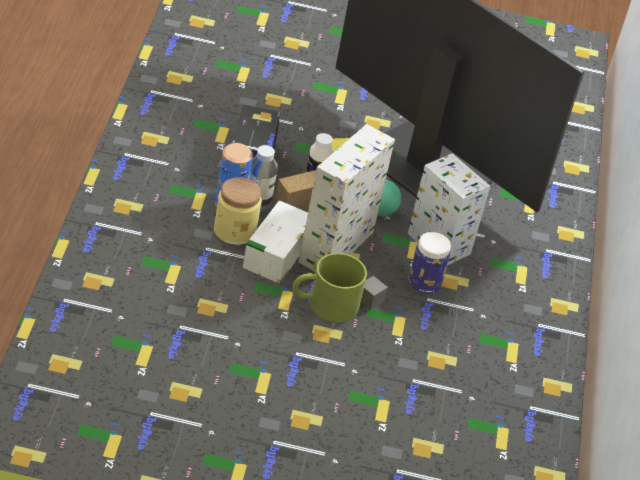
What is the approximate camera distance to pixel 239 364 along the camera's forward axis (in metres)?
2.722

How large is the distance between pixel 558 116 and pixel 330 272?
47.7 cm

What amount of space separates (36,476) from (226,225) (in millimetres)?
614

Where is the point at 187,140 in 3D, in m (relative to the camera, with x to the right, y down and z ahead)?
(-0.249, -0.187, 3.120)

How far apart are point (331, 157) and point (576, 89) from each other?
431 millimetres

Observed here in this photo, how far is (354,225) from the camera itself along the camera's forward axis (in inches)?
114.04

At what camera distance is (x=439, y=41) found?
299.8 cm

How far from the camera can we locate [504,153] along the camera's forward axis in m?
2.999

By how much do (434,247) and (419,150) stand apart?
12.63 inches

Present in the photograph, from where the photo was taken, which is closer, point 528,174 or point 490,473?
point 490,473

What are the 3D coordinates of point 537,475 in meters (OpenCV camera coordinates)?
(0.346, 0.375, 2.643)

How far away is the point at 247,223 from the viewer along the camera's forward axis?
2.894 meters

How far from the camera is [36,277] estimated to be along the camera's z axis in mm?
4060

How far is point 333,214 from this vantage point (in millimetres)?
2809

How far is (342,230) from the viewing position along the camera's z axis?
2855 millimetres

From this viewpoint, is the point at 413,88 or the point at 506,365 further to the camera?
the point at 413,88

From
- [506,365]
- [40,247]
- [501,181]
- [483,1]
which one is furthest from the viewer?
[483,1]
